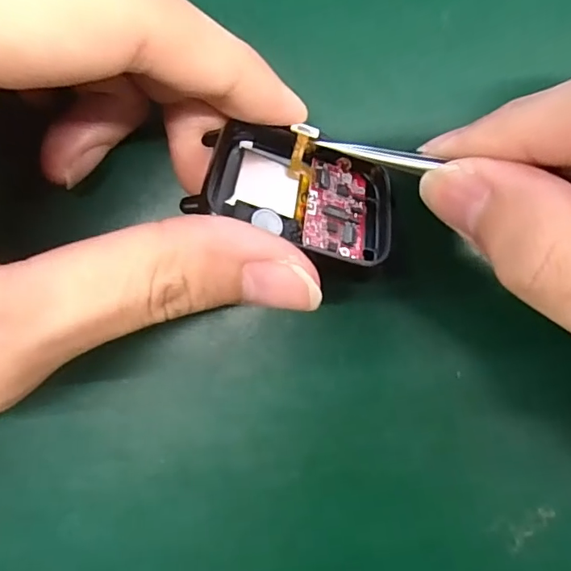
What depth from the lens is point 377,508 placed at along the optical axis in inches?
5.35

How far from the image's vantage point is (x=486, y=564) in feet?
0.44

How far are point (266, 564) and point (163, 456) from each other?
0.04 m

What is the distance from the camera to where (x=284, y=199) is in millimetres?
117

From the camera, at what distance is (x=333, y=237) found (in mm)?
114

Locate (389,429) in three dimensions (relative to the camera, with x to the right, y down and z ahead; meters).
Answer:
(0.028, 0.039, 0.137)

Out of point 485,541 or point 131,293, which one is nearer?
point 131,293

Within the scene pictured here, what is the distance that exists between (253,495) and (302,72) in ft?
0.37

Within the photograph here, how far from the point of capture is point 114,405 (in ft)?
0.44

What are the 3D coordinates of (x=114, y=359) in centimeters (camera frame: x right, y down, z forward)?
(-4.5, 1.9, 13.4)

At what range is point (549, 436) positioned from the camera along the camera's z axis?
132 mm

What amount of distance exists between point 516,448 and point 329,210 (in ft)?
0.26

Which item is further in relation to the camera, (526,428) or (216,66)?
(526,428)

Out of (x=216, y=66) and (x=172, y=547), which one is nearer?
(x=216, y=66)

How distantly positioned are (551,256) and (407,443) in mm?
68

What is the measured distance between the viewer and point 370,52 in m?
0.13

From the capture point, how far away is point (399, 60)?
0.441 feet

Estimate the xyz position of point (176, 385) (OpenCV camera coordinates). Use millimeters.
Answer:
(-29, 27, 135)

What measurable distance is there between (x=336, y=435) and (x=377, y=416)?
0.48 inches

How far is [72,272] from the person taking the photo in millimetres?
91
